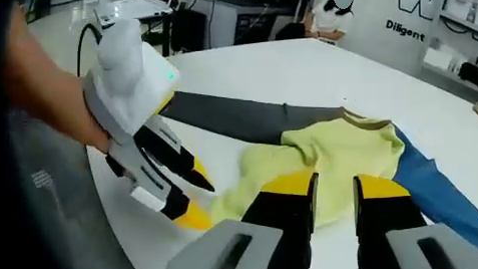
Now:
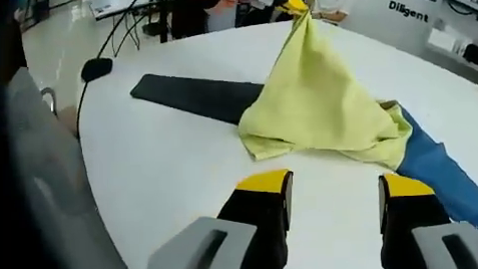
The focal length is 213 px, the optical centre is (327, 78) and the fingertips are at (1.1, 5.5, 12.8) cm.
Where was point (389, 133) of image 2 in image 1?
[382, 151]
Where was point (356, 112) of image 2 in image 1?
[350, 130]
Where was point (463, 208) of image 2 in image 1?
[452, 219]
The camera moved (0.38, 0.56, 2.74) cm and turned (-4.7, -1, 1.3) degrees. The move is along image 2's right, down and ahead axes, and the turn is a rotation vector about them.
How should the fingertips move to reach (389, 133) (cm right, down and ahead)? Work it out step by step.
In image 1: (382, 151)
Lens distortion: small
Corrected for the turn = (382, 151) rotated by (4.7, 1, -1.3) degrees = (386, 131)
Parallax in x = 386 - 389 = -3 px, too small to triangulate
Depth by eye ≈ 34.4 cm
Right of the camera ≈ 10.6 cm
Down from the camera ≈ 9.5 cm
From the fingertips = (right, down, depth) - fingertips = (10.6, 9.5, 34.4) - (1.1, 5.5, 12.8) = (9.5, 4.0, 21.6) cm
Is that point where the fingertips would close? no
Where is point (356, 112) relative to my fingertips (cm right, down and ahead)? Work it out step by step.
In image 1: (350, 130)
Lens distortion: small
Corrected for the turn = (350, 130) rotated by (4.7, 1, -1.3) degrees = (354, 111)
Parallax in x = 354 - 356 = -2 px, too small to triangulate
Depth by eye ≈ 31.0 cm
Right of the camera ≈ 4.2 cm
Down from the camera ≈ 5.1 cm
From the fingertips = (right, down, depth) - fingertips = (4.2, 5.1, 31.0) - (1.1, 5.5, 12.8) = (3.1, -0.4, 18.2) cm
Is that point where the fingertips would close? no
